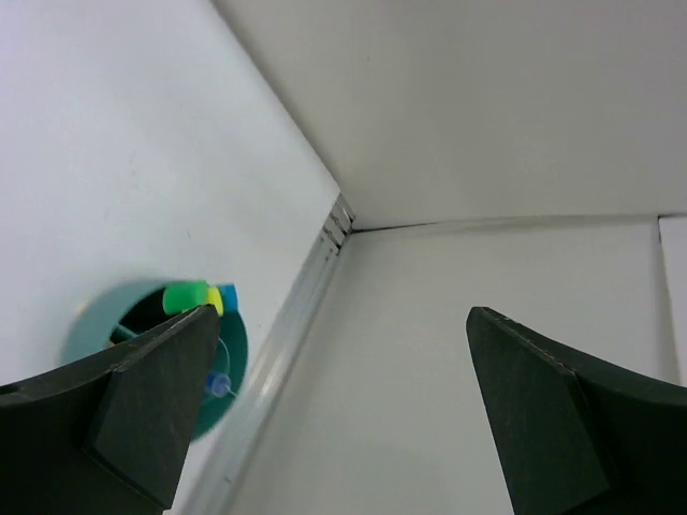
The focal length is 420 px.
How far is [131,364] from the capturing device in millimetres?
92

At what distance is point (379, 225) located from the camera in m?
0.763

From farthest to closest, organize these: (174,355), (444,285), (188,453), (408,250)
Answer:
(408,250) > (444,285) > (188,453) > (174,355)

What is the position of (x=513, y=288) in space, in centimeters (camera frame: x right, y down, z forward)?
(23.4, 4.4, 56.7)

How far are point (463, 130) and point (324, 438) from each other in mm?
445

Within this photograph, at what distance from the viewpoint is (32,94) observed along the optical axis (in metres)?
0.357

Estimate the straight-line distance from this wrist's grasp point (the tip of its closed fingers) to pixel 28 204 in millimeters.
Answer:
341

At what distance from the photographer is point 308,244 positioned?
641 mm

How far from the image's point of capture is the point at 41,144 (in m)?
0.362

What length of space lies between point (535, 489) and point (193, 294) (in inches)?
11.70

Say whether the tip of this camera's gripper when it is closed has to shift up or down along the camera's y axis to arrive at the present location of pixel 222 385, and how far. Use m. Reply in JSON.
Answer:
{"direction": "down", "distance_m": 0.083}

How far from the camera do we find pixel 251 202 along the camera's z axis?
0.550 metres

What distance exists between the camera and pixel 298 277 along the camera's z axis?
0.640 metres

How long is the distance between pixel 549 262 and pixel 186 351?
0.547 m

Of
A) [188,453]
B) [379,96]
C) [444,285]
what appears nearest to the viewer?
[188,453]

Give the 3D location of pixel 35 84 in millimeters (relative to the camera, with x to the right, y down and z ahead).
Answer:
(-261, -147, 358)

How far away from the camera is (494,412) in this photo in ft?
0.398

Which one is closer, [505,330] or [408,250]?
[505,330]

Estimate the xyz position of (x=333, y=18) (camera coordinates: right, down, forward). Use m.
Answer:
(-0.007, -0.266, 0.472)

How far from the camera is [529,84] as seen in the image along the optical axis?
1.470 ft

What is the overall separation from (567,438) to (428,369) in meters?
0.495

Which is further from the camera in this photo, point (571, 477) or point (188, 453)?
point (188, 453)

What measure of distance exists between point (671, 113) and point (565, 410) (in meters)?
0.473

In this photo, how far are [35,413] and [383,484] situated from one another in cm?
51.2

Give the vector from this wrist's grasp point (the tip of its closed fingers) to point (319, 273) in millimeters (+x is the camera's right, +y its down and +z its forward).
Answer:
(-33, 8, 546)

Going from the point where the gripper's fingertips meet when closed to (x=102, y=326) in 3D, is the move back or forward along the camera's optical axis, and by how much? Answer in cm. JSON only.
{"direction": "forward", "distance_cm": 18.2}

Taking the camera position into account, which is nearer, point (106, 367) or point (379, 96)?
point (106, 367)
